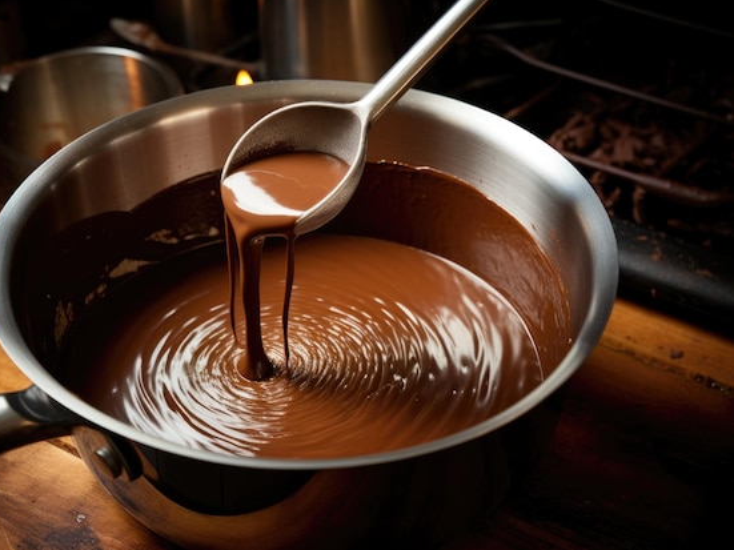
In camera coordinates, the pot in background at (67, 100) has a depth of 70.6 centimeters.
The camera sees the spoon bowl at (311, 137) at a depth of 52.3 centimeters.
Between pixel (620, 67) and pixel (275, 285), the one that lies farther from the camera is pixel (620, 67).
The straight-line distance between the pot in background at (67, 100) and the spoon bowl at (311, 137) is 22.3 centimeters.
Relative to the camera, pixel (233, 389) sits at a depth of 51.2 centimeters.
The distance from the camera to pixel (272, 321) is 54.7 centimeters.
Taking depth into account, pixel (275, 285) and pixel (233, 389) are 6.8 centimeters apart.
